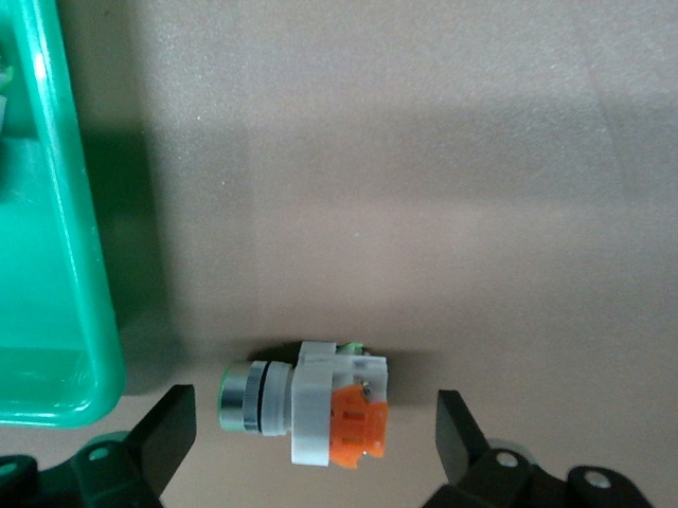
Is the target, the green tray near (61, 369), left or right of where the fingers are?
Left.
